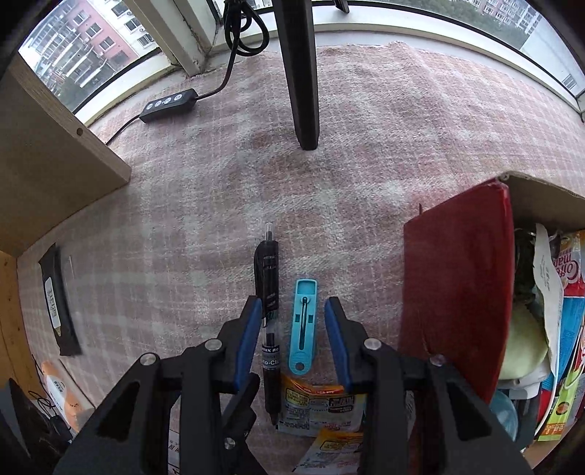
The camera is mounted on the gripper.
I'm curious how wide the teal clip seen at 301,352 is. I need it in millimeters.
15 millimeters
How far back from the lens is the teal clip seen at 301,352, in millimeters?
138 millimeters
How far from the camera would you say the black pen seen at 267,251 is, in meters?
0.149 meters
